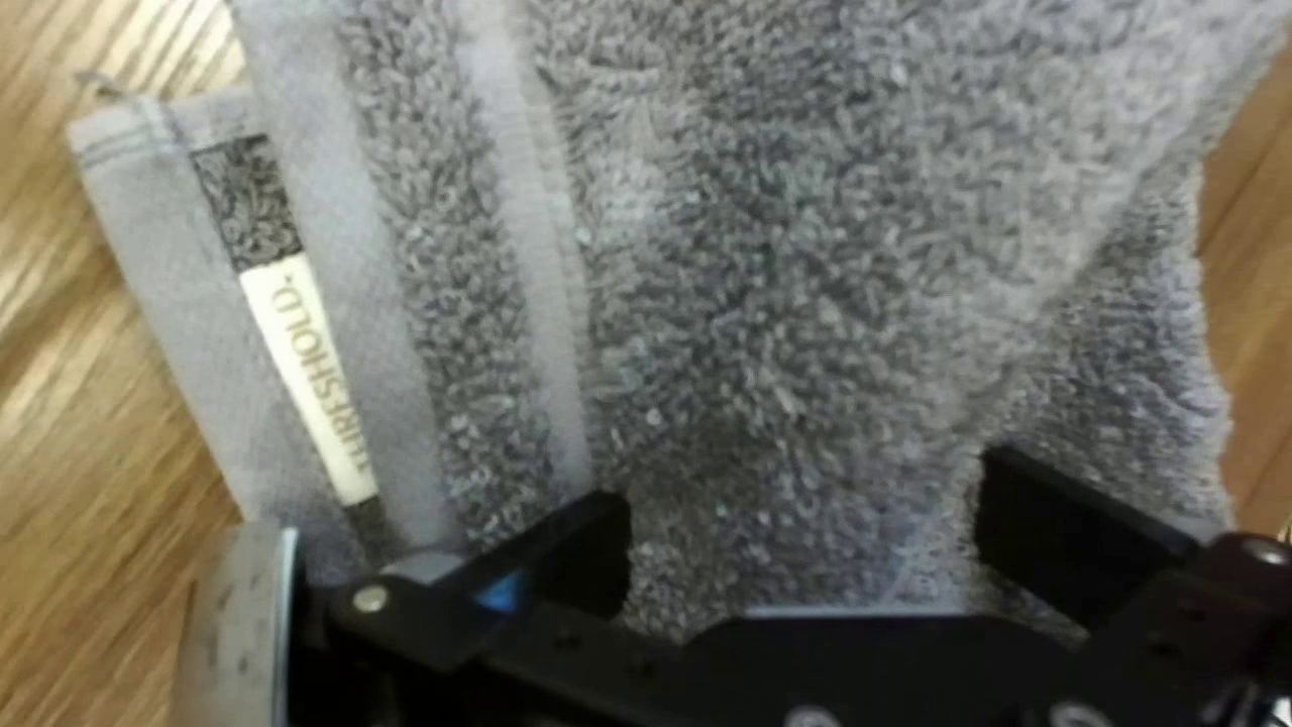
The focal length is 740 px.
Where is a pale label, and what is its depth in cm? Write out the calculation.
Position in the image: (308, 378)
Endpoints: (270, 262), (363, 503)
Size in the image = √((363 − 270)² + (503 − 262)²) = 258 px
Physical size ≈ 4.1 cm
Depth = focal length × physical size ÷ size in the image = 740 × 4.1 ÷ 258 = 11.8 cm
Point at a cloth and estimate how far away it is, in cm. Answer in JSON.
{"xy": [787, 253], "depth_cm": 11.8}
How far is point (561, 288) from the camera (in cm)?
12.1
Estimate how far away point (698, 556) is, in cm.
13.5
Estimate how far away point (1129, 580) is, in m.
0.115
